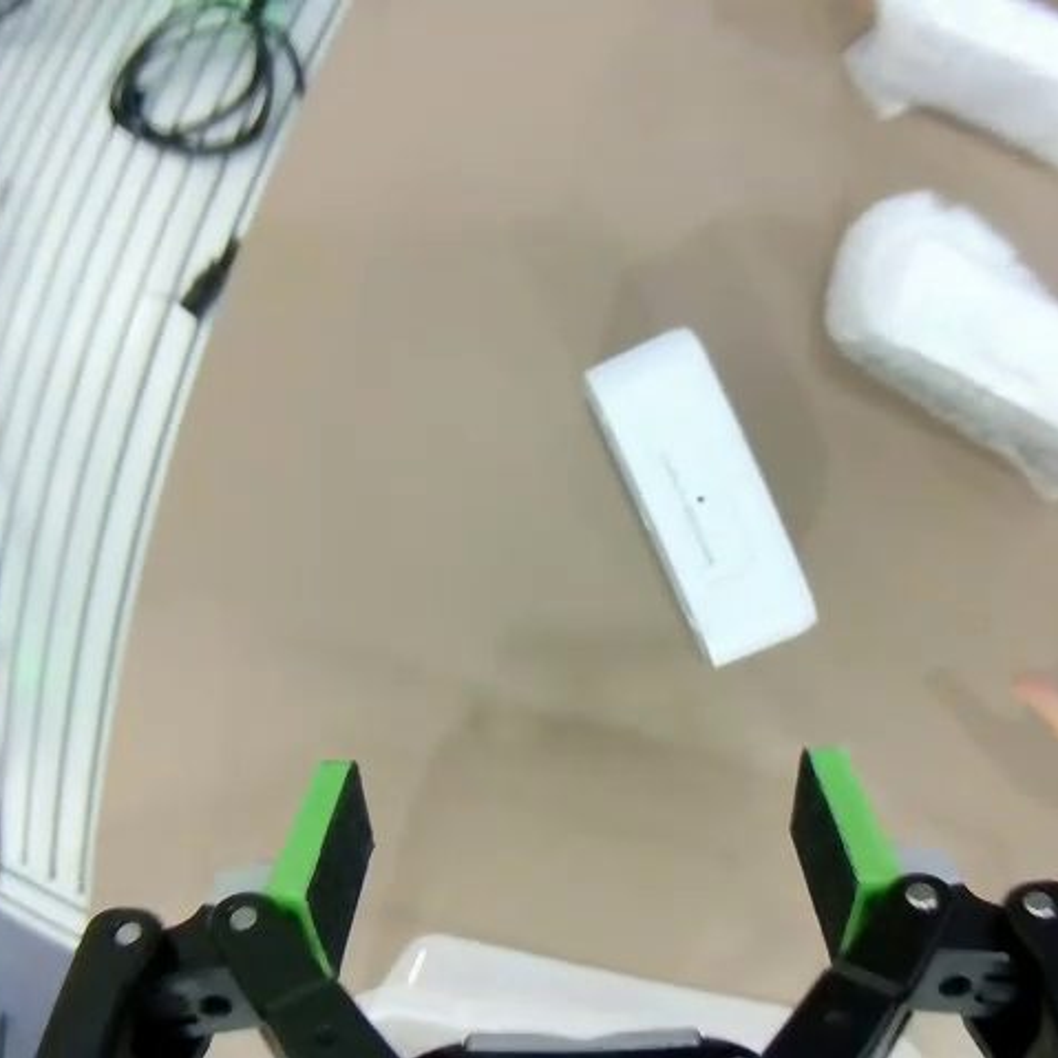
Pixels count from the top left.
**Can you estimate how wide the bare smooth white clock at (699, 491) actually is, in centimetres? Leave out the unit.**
5.1

